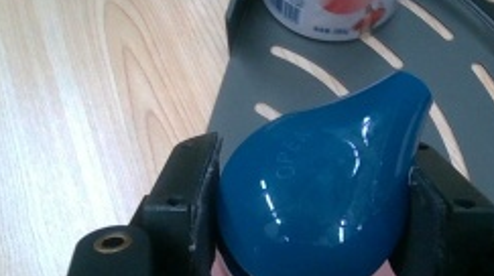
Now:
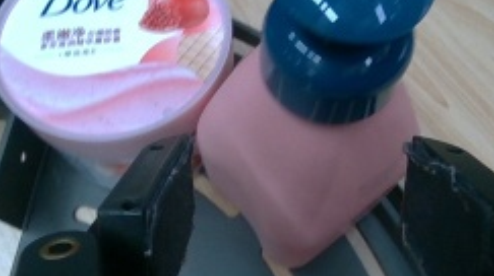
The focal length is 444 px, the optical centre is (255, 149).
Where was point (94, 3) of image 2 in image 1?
out of view
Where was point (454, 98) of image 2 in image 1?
out of view
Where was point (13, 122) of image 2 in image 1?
out of view
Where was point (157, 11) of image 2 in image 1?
out of view
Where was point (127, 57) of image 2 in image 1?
out of view
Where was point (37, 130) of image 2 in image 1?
out of view
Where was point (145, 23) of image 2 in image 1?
out of view
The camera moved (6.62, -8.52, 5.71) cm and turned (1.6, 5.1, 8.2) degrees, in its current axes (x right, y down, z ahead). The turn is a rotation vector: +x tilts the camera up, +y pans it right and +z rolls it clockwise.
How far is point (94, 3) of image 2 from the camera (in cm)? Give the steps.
Match in image 1: out of view, so can't triangulate
Estimated depth ≈ 18.2 cm
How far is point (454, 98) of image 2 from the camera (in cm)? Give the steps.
Match in image 1: out of view, so can't triangulate
Estimated depth ≈ 25.1 cm
